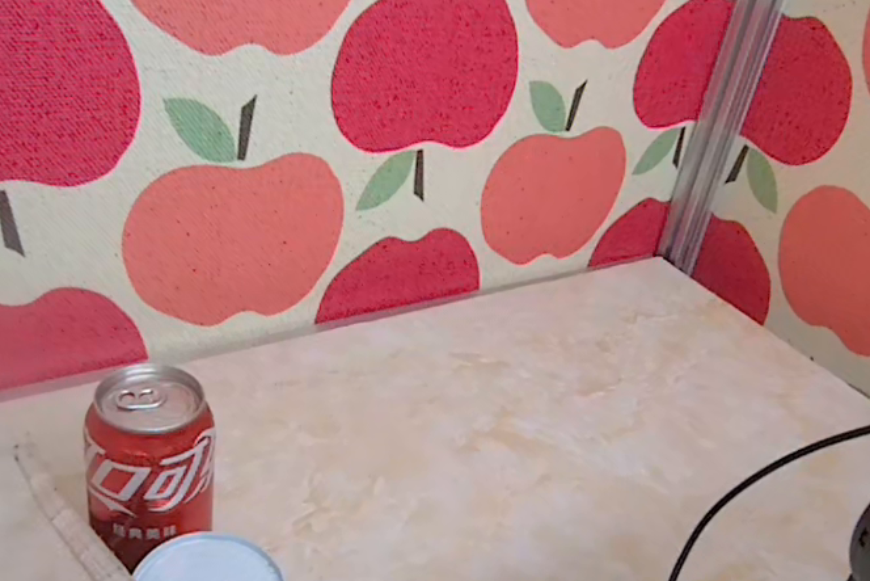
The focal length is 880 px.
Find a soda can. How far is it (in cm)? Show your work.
Position in the image: (148, 428)
Edge pixels: (87, 468), (214, 463)
Size in pixels = sqrt((214 - 87)^2 + (468 - 463)^2) = 127 px
Real size ≈ 6.1 cm
Depth = focal length * real size / size in pixels = 880 * 6.1 / 127 = 42.3 cm
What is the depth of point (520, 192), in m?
0.86
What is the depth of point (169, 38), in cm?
59.5
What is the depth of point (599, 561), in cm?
57.5
